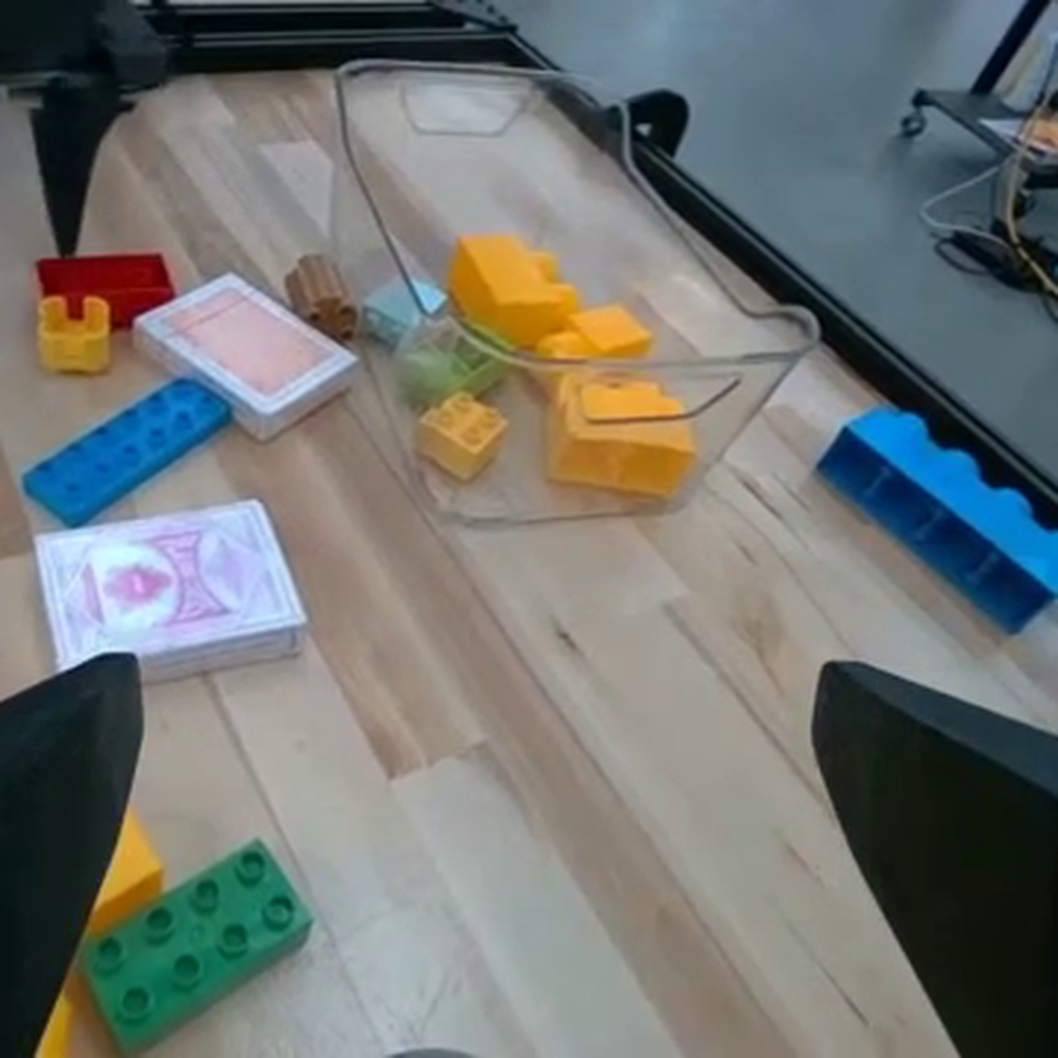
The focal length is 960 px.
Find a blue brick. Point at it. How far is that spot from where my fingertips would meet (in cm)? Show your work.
Where the fingertips would meet: pixel (488, 695), depth ~ 10.9 cm
Blue brick: pixel (959, 518), depth ~ 46.9 cm
Ahead = object depth - fingertip depth = 46.9 - 10.9 = 36.0 cm
Right of the fingertips ~ 26.7 cm
Down from the fingertips ~ -2.5 cm
Straight-line distance = sqrt(ahead**2 + right**2 + down**2) = sqrt(36.0**2 + 26.7**2 + (-2.5)**2) = 44.9 cm
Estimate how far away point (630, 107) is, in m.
0.722
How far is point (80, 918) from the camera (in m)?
0.093
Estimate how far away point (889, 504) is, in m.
0.497
